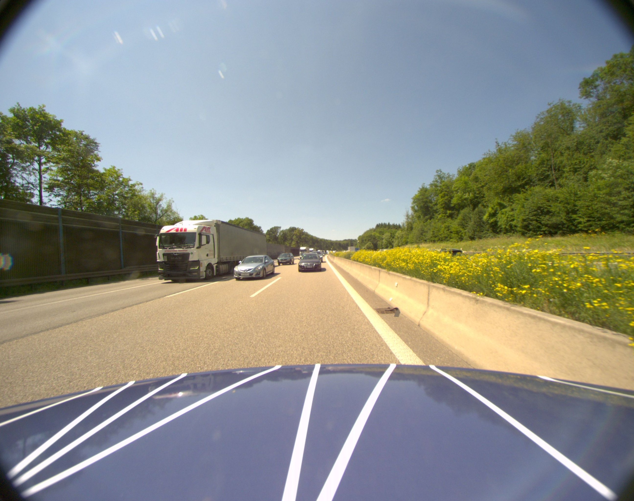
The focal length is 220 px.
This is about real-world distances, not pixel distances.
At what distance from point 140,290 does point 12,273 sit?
20.9 ft

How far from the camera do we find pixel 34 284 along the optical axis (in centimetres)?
1109

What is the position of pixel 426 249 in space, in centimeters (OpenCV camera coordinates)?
(2540, -71, 5202)

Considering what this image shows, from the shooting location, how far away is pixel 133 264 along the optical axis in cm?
1859

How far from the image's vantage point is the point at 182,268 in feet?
42.4

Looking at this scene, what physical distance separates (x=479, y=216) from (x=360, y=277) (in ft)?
134

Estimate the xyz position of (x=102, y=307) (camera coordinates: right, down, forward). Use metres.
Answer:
(-7.47, 1.89, 7.73)

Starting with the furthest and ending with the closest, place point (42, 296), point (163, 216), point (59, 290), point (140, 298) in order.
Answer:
point (163, 216), point (59, 290), point (42, 296), point (140, 298)

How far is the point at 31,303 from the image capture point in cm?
887

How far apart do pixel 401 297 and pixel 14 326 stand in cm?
1005

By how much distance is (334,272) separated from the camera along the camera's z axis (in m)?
16.7

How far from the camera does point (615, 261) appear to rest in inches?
641

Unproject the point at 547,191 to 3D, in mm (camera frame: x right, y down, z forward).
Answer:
(29953, -8047, 29067)

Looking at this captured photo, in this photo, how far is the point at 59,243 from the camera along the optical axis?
13481 millimetres

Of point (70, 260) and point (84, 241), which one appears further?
point (84, 241)

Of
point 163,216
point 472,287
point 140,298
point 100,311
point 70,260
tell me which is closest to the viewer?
point 472,287

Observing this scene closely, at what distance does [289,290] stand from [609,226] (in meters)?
32.6

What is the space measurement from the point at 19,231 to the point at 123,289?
6.10m

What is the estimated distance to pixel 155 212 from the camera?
33.0 m

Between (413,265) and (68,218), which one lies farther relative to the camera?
(68,218)

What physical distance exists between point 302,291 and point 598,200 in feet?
106

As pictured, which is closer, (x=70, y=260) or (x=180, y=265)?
(x=180, y=265)

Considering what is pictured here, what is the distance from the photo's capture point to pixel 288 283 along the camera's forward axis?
11.9m
